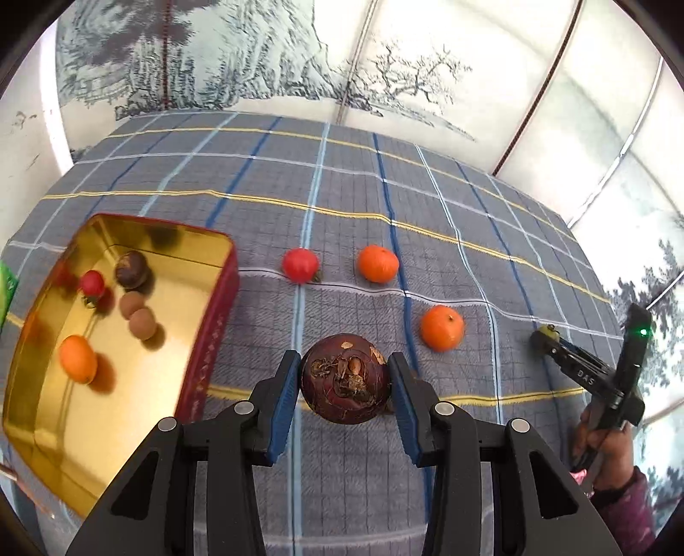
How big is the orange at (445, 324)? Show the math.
Physical size ~ 4.0 cm
Edges: (426, 344), (458, 312)
Size in pixels = sqrt((458 - 426)**2 + (344 - 312)**2) = 45 px
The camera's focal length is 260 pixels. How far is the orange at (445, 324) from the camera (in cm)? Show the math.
Distance = focal length * physical size / size in pixels = 260 * 4.0 / 45 = 23.1 cm
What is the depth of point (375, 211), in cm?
32.5
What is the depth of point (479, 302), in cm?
27.4
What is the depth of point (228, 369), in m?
0.177
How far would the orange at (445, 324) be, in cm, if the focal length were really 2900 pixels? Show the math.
Distance = focal length * physical size / size in pixels = 2900 * 4.0 / 45 = 257.8 cm
